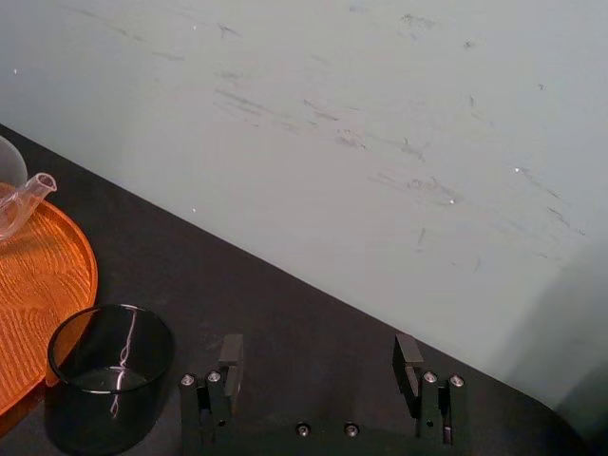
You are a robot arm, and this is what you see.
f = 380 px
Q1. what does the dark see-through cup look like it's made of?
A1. It looks like tinted glass, or possibly clear plastic.

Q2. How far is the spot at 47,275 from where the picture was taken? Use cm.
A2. 30.7

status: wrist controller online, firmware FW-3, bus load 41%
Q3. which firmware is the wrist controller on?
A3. The wrist controller is on firmware FW-3.

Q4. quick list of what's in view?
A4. I can see a dark tinted glass, part of a round orange tray or mat, a clear spouted piece, a dark tabletop, a scuffed pale wall and the gripper's two fingers.

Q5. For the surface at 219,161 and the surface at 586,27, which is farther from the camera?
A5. surface at 219,161

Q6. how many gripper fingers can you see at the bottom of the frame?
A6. There are two gripper fingers in view.

